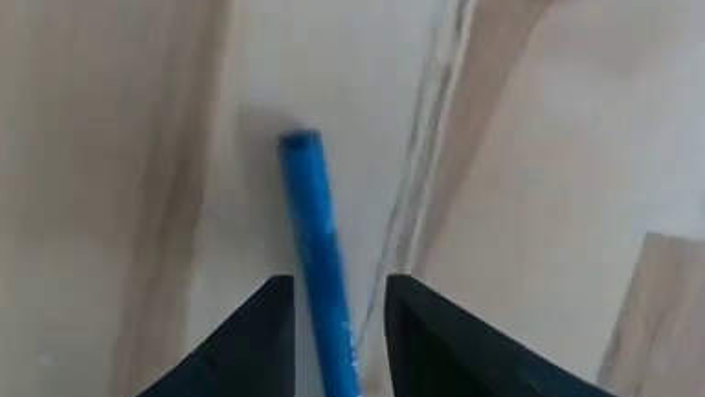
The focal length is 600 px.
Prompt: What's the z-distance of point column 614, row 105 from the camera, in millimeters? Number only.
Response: 119

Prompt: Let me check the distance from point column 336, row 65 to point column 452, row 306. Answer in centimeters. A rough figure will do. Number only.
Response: 5

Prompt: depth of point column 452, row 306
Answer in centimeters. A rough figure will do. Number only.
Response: 9

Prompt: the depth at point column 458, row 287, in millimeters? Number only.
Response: 125

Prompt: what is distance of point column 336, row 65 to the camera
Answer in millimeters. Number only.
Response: 113

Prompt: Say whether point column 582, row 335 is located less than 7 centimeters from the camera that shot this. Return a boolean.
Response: false

